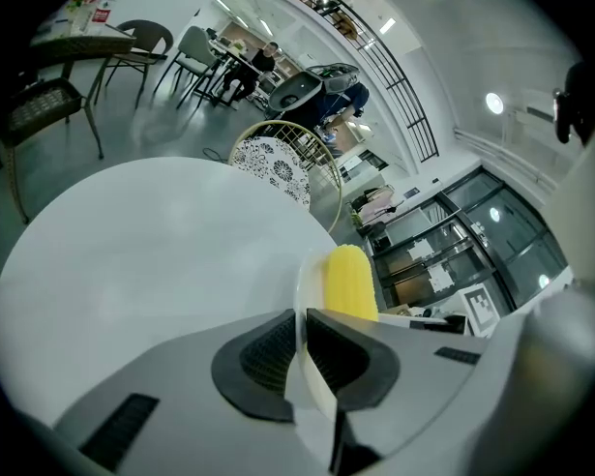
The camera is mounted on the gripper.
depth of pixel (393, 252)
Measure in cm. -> 343
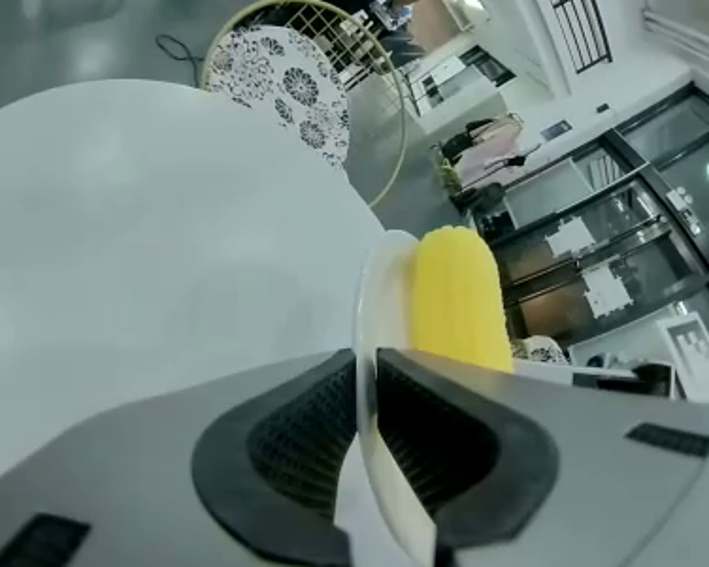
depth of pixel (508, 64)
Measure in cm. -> 393
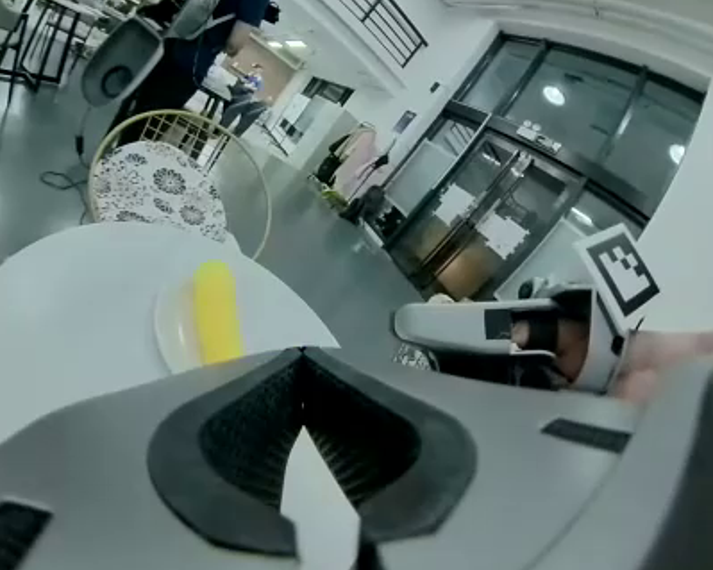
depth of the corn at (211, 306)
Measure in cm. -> 29
